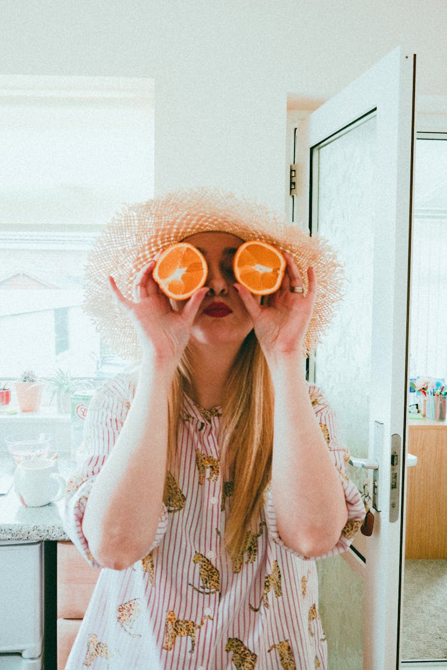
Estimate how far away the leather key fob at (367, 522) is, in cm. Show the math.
Edges: (372, 513), (364, 536)
True span ≈ 6.4 cm
Apparent span = √((372 − 364)² + (536 − 513)²) = 24 px
Focal length ≈ 470 px
Depth = focal length × true span / apparent span = 470 × 6.4 / 24 = 125.3 cm
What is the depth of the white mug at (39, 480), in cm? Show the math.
Edges: (13, 483), (65, 483)
True span ≈ 16.7 cm
Apparent span = 65 − 13 = 52 px
Depth = focal length × true span / apparent span = 470 × 16.7 / 52 = 150.9 cm
